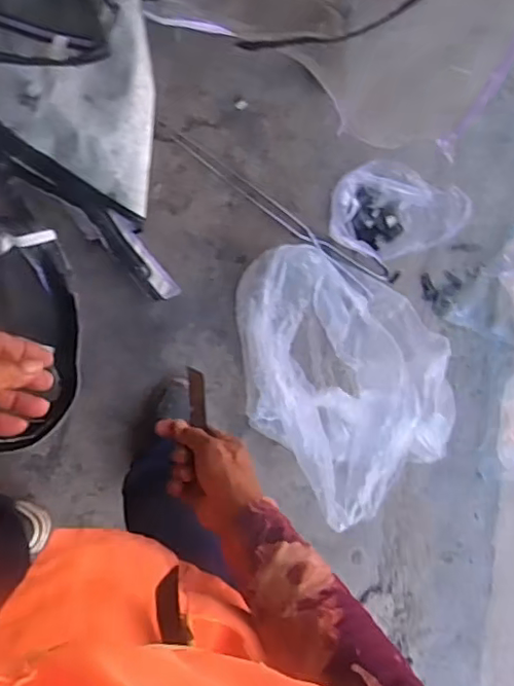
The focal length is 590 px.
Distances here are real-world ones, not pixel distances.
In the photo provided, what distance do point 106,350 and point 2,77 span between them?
1.847 feet

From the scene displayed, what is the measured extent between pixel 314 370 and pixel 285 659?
35.23 inches

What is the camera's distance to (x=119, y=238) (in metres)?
1.23

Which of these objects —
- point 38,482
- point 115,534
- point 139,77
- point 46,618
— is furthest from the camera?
point 38,482

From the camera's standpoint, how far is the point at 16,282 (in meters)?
1.14

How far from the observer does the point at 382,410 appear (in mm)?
1125

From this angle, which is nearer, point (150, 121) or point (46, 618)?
point (46, 618)

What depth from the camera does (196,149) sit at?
1250mm

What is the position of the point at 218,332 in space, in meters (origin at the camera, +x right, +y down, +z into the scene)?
(-0.083, -0.023, 1.277)

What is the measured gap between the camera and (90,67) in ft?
3.68

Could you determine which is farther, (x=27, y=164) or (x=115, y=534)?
(x=27, y=164)

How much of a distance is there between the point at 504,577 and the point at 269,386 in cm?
76.9

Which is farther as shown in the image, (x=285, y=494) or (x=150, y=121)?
(x=285, y=494)

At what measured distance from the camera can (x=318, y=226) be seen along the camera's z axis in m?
1.28

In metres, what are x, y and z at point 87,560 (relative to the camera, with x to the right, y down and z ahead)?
(-0.138, 0.177, 0.490)

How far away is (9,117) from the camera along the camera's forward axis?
1.15 m

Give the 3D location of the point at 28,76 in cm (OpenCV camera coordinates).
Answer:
(-42.9, -50.0, 110.7)

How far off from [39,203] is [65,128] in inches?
6.29

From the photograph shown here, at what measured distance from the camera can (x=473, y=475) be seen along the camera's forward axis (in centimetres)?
134.9

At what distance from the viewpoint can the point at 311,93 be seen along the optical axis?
1.24 meters

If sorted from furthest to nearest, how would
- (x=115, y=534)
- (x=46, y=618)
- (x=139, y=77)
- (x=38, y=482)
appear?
(x=38, y=482) > (x=139, y=77) > (x=115, y=534) > (x=46, y=618)

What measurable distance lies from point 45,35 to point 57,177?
257 mm

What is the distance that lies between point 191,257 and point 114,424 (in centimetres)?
39.7
